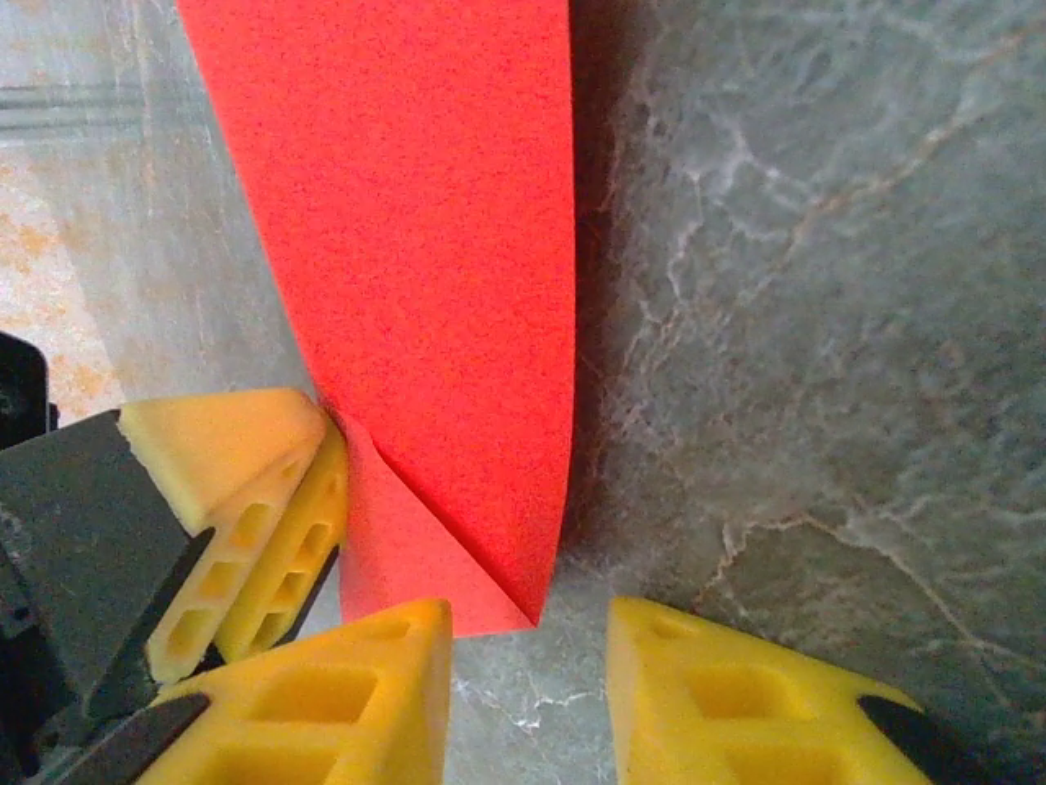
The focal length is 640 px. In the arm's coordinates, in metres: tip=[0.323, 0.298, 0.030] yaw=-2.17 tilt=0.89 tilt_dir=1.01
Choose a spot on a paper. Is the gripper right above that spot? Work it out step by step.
Paper: at (425, 247)
Spot straight below the gripper: (588, 591)
Gap right in the picture ≈ -0.034 m
Gap up in the picture ≈ 0.047 m
Picture right, in the arm's axes = (cos(yaw), sin(yaw)) = (cos(-2.17), sin(-2.17)) = (-0.564, -0.826)
Picture up, in the arm's axes = (-sin(yaw), cos(yaw)) = (0.826, -0.564)
Move = gap right · picture right + gap up · picture up = -0.034 · (-0.564, -0.826) + 0.047 · (0.826, -0.564) = (0.058, 0.002) m
Target = tip + move = (0.323, 0.298) + (0.058, 0.002) = (0.381, 0.300) m
Distance to move = √(0.058² + 0.002²) = 0.058 m
Lined up (within 0.02 m)? 0.058 ≥ 0.02, so no
